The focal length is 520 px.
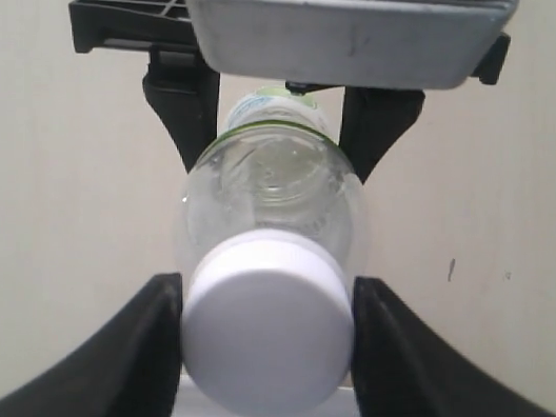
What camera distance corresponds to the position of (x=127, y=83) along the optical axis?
37.0 cm

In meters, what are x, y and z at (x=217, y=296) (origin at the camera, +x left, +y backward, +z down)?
(0.012, -0.107, 0.018)

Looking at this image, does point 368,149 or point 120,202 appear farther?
point 120,202

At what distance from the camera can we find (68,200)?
1.219ft

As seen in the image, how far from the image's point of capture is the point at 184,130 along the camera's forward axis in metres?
0.21

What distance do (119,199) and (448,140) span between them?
228 millimetres

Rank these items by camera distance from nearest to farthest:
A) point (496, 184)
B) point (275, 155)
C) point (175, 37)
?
point (275, 155)
point (175, 37)
point (496, 184)

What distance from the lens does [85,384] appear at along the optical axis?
74mm

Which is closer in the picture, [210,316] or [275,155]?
[210,316]

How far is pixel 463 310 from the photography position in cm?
33.3

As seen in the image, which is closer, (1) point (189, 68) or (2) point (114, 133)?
(1) point (189, 68)

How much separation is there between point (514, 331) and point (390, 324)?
10.67 inches

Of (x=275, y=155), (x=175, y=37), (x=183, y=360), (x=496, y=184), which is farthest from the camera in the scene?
(x=496, y=184)

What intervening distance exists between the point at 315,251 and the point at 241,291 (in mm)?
20

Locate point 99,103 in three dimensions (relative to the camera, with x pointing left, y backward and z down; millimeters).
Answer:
(130, -372, -76)

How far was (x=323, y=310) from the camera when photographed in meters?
0.10

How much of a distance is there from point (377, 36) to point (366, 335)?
6.3 centimetres

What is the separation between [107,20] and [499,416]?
19.3cm

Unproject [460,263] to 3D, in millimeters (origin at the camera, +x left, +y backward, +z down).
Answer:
(-115, -335, 35)

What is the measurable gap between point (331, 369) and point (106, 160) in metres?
0.30

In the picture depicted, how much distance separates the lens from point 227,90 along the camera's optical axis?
0.36 meters

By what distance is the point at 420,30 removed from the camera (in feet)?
0.36

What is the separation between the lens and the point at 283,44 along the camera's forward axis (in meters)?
0.12
